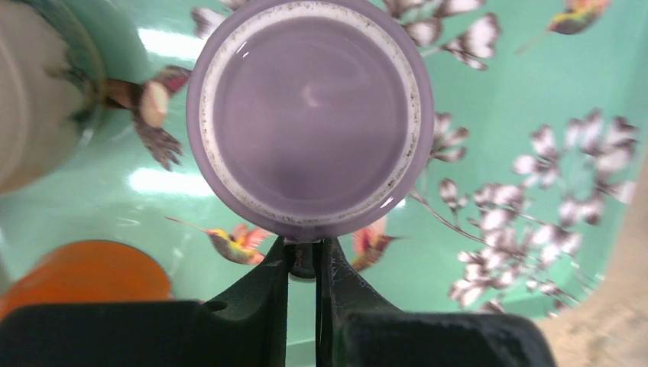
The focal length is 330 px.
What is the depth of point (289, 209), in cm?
11.2
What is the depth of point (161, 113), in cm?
18.2
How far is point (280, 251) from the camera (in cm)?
12.2
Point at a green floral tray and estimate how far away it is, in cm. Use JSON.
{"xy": [505, 223], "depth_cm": 25.9}
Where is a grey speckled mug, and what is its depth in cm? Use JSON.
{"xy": [311, 110], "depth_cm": 10.6}
